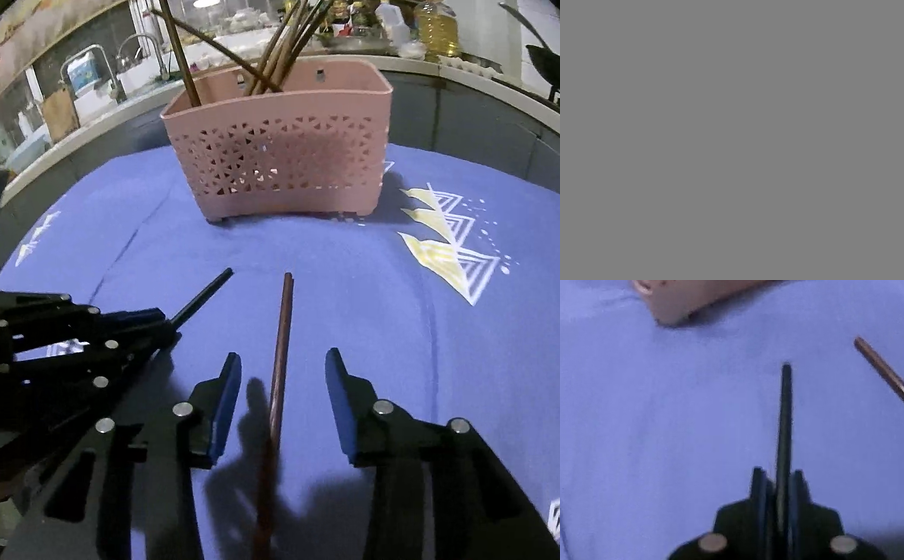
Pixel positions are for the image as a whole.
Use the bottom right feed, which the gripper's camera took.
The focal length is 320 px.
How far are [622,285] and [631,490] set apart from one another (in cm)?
14.2

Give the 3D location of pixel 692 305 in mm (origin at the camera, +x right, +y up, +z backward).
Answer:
(-23, 62, -170)

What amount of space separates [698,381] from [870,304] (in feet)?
0.369

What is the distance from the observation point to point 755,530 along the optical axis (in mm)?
87

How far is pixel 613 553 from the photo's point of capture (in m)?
0.120

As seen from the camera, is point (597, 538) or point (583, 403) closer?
point (597, 538)

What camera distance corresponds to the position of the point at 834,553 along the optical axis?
7.6 cm

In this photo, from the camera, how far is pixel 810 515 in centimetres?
9.3

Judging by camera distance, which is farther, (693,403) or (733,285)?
(733,285)

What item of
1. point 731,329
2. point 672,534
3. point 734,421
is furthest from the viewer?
point 731,329

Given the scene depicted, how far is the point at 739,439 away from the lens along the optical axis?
0.462ft

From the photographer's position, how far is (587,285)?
20.5 cm

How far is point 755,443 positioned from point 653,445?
45mm

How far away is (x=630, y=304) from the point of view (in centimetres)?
18.9

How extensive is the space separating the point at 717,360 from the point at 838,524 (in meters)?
0.102

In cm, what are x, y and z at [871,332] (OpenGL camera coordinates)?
(7.6, 4.8, -16.3)

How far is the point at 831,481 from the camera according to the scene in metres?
0.128
